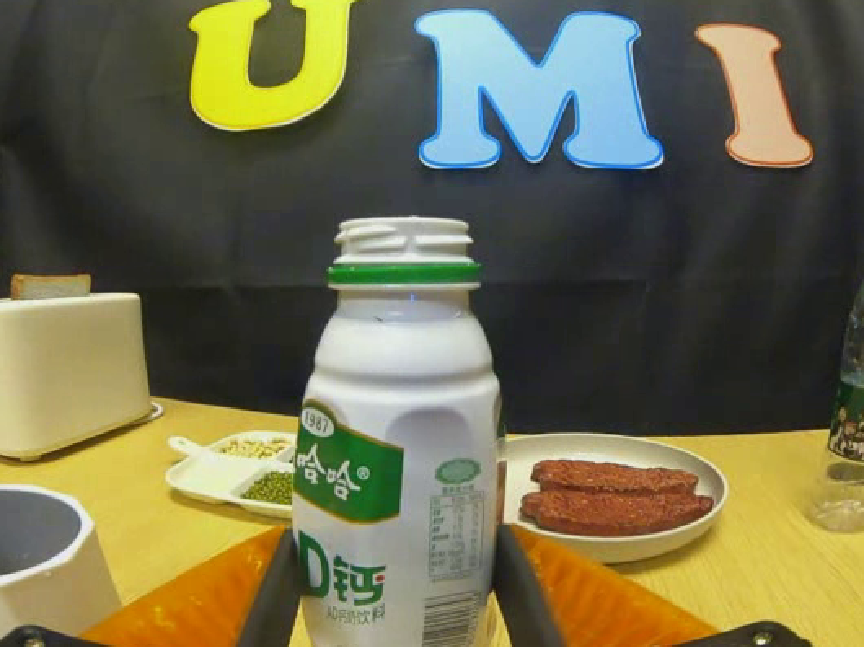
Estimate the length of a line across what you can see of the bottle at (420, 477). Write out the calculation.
Real size ≈ 4.7 cm
Endpoints: (293, 473), (497, 481)
Size in pixels = √((497 − 293)² + (481 − 473)²) = 204 px
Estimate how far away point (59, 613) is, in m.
0.104
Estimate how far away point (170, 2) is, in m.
0.838
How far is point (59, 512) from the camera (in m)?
0.151
